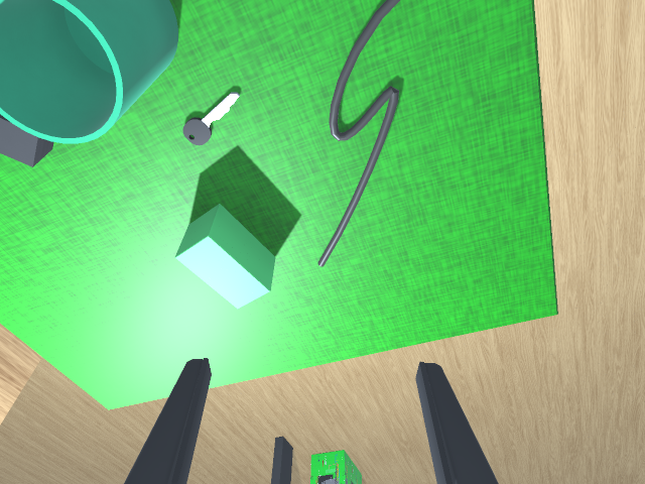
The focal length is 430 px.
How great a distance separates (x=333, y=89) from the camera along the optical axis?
0.290 metres

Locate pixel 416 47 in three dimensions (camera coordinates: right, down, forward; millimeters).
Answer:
(59, -122, 274)

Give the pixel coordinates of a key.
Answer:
(204, 124)

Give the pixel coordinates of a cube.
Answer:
(17, 142)

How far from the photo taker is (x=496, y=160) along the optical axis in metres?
0.322

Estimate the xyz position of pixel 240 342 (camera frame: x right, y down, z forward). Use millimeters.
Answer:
(-88, 107, 458)

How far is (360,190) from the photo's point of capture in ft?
1.089

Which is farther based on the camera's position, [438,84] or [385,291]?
[385,291]

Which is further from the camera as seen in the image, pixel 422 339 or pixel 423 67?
pixel 422 339

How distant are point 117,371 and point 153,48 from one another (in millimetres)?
398

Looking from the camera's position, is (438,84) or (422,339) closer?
(438,84)

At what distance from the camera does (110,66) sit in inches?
10.89

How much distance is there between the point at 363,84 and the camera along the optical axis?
288mm

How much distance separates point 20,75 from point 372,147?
217 mm

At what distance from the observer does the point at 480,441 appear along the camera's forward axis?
7.928 ft

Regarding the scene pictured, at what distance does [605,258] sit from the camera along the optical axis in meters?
1.585

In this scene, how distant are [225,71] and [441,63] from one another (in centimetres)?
14.0

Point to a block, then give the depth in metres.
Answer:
[227,257], 0.327 metres

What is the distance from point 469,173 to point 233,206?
0.607ft

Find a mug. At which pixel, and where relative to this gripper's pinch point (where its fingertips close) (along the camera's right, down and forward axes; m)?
(59, 57), offset (-0.153, -0.146, 0.123)

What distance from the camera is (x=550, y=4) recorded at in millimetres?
1080
